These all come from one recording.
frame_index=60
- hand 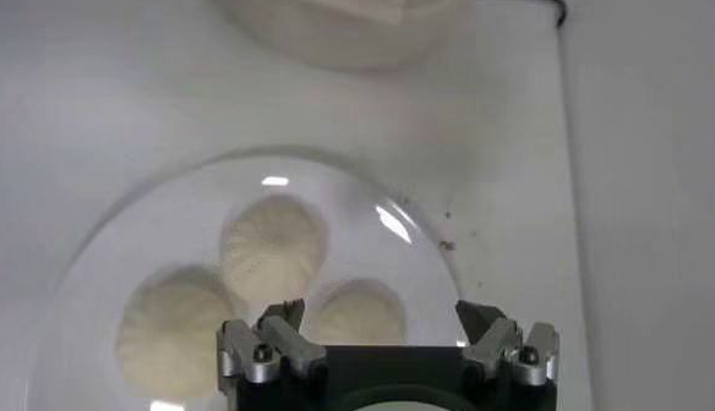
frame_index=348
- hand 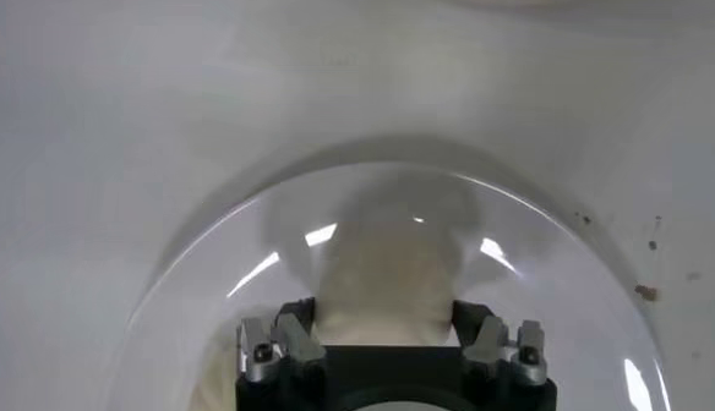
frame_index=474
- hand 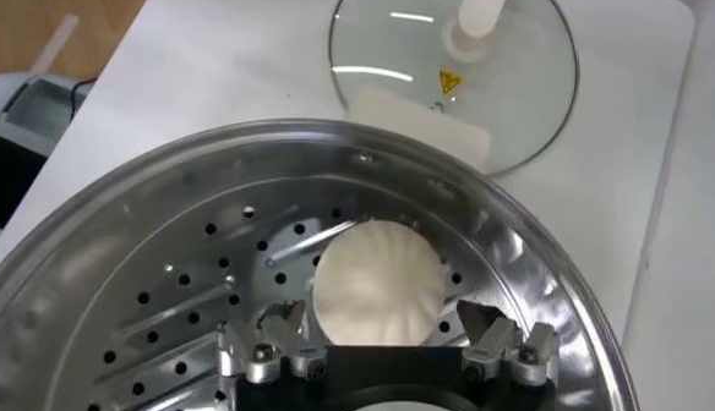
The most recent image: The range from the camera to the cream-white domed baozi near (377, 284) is 21 centimeters.
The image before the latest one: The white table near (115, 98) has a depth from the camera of 26 centimeters.
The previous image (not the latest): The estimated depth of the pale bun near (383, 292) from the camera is 24 centimeters.
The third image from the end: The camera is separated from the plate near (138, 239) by 30 centimeters.
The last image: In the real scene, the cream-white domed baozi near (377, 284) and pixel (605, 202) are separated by 34 centimeters, point to point.
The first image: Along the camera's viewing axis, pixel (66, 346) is 27 centimeters out.
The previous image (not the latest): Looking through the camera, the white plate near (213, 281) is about 23 centimeters away.
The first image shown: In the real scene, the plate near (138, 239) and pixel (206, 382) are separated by 12 centimeters, point to point.
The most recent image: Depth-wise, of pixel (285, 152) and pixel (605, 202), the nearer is pixel (285, 152).
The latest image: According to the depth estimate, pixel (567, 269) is 18 centimeters from the camera.
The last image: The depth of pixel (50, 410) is 21 centimeters.
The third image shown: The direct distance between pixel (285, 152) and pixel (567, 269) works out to 14 centimeters.
